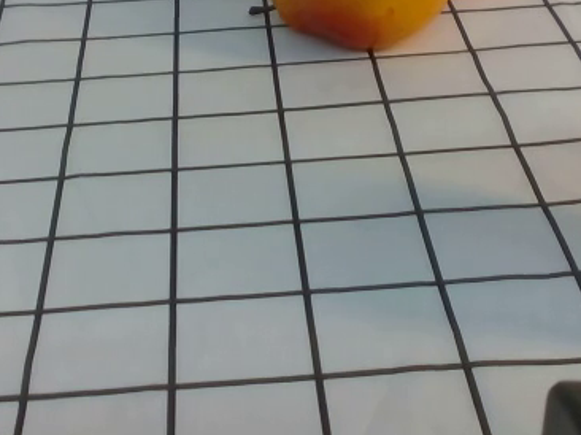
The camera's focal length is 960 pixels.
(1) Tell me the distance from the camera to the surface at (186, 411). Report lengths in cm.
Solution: 30.5 cm
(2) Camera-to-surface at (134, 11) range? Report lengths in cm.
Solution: 51.0 cm
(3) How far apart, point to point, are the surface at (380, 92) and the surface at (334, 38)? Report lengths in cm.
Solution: 4.5 cm
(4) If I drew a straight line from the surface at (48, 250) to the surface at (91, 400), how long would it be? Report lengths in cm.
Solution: 7.8 cm
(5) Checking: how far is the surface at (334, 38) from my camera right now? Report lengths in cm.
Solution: 47.3 cm
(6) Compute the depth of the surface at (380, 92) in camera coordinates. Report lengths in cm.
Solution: 44.5 cm
